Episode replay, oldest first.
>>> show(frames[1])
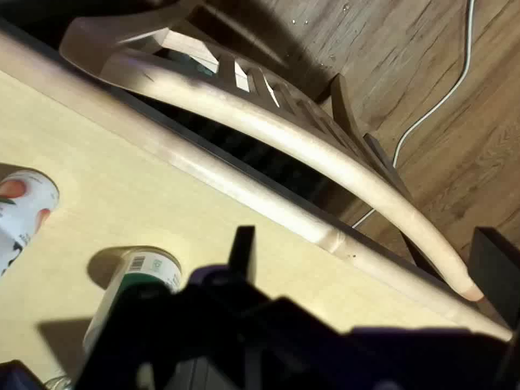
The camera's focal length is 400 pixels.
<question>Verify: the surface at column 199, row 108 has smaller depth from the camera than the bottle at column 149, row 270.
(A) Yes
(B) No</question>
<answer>(A) Yes</answer>
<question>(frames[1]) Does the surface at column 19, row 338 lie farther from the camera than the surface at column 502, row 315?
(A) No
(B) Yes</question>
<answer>(B) Yes</answer>
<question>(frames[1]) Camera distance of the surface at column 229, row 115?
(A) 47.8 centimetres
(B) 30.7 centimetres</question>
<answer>(B) 30.7 centimetres</answer>
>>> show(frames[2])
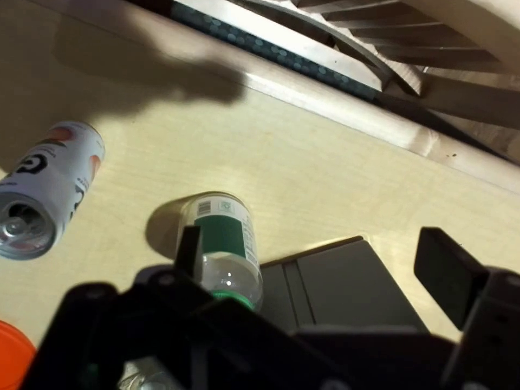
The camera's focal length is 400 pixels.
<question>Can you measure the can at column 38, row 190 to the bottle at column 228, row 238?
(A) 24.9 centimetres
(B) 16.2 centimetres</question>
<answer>(B) 16.2 centimetres</answer>
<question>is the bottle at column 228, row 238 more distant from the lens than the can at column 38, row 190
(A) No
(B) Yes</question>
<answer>(B) Yes</answer>
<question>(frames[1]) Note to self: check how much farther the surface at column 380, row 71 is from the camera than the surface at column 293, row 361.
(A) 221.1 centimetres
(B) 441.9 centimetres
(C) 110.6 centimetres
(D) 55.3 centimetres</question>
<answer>(C) 110.6 centimetres</answer>
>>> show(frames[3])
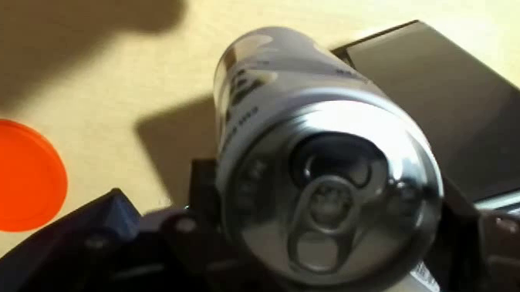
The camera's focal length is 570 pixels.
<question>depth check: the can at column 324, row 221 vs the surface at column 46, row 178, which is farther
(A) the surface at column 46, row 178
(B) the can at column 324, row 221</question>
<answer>(A) the surface at column 46, row 178</answer>
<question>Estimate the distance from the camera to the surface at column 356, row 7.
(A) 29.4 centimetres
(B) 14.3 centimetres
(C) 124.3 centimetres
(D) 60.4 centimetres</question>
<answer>(D) 60.4 centimetres</answer>
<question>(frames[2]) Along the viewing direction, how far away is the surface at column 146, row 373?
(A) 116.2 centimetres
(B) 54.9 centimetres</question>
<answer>(B) 54.9 centimetres</answer>
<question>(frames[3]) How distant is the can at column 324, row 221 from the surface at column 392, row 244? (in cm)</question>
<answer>1.9 centimetres.</answer>
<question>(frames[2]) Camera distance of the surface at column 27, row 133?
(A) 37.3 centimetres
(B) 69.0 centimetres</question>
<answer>(A) 37.3 centimetres</answer>
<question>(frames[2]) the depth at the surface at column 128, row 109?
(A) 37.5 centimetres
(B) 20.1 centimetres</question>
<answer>(A) 37.5 centimetres</answer>
